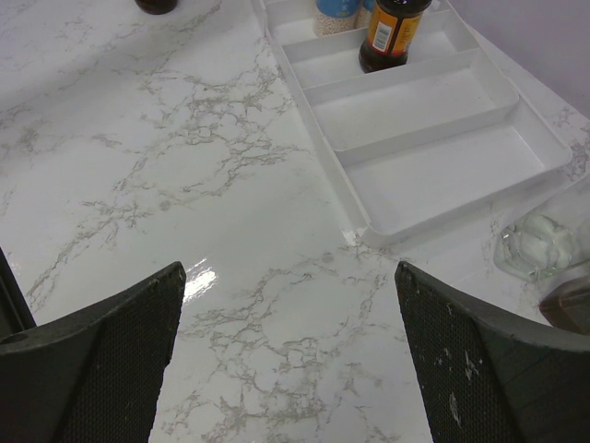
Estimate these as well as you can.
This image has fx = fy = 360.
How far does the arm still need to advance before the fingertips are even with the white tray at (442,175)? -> about 24.8 centimeters
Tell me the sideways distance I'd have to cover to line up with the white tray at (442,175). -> 18.8 centimeters right
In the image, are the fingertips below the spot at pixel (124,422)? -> no
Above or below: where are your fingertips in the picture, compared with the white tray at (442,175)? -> below
